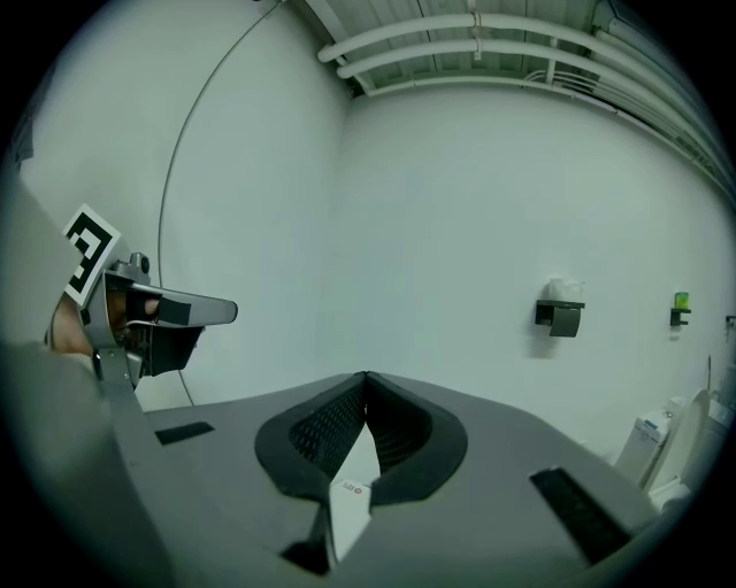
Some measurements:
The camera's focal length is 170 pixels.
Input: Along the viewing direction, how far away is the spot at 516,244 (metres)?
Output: 0.580
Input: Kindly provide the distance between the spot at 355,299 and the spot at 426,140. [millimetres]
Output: 937
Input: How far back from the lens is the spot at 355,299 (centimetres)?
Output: 85.2
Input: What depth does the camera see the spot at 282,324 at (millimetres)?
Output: 684
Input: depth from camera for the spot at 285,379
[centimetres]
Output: 69.4
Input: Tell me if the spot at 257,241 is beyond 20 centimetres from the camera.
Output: yes
